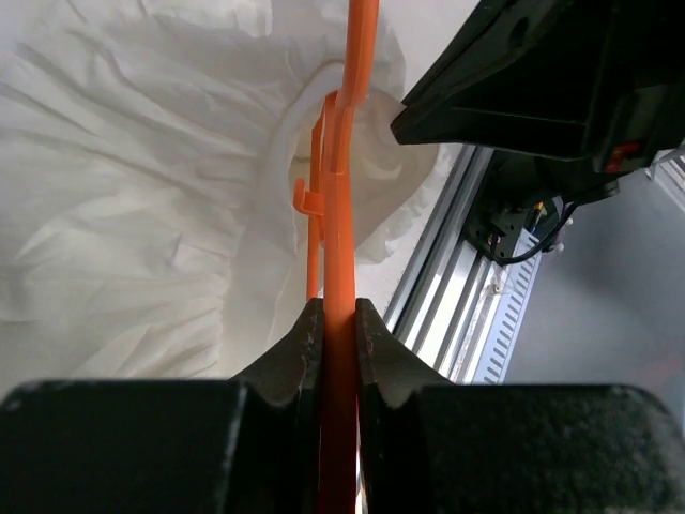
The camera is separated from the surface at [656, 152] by 14.5 cm.
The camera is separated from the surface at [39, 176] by 28.8 cm.
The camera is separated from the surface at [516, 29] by 13.1 cm.
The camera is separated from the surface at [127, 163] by 32.2 cm.
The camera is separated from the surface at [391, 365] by 8.8 cm.
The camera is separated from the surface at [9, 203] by 27.6 cm.
